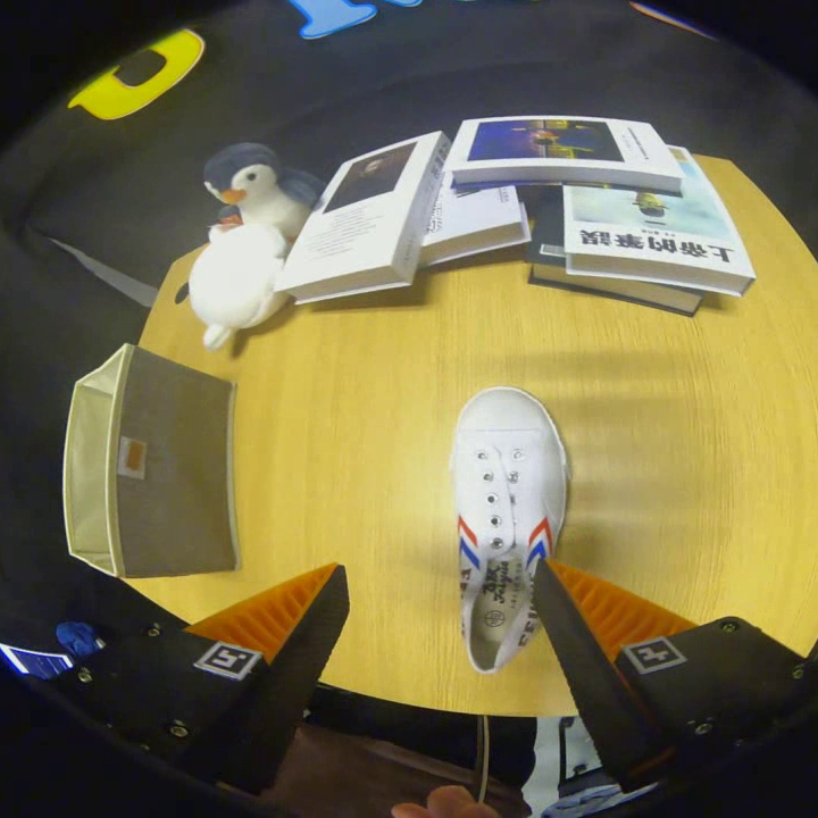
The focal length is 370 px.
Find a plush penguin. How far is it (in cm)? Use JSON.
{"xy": [248, 232], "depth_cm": 36.0}
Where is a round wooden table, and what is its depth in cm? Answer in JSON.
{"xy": [704, 455], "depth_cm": 26.8}
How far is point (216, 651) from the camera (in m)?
0.066
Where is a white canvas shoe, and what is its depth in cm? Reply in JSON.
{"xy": [510, 505], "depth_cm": 25.6}
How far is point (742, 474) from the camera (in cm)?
25.2
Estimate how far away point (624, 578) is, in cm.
26.5
